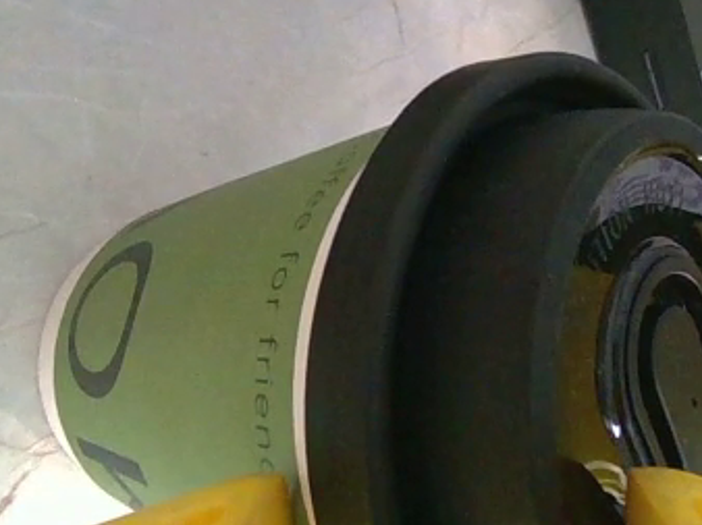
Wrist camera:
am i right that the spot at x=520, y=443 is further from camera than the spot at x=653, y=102 No
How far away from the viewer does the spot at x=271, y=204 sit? 11.4 centimetres
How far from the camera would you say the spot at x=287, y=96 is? 21.3 centimetres
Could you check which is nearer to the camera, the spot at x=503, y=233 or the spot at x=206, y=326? The spot at x=503, y=233
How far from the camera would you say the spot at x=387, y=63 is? 23.8 centimetres
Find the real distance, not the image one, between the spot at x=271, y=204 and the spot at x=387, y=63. 13.5 centimetres
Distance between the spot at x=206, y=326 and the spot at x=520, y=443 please 5.0 centimetres
